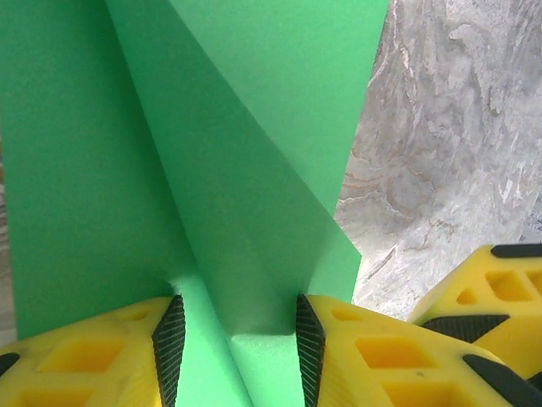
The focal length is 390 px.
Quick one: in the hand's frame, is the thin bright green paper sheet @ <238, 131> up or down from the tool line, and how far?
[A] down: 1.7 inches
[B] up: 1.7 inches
[B]
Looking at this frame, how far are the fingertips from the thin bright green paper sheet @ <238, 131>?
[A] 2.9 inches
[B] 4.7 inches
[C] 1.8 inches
[C]
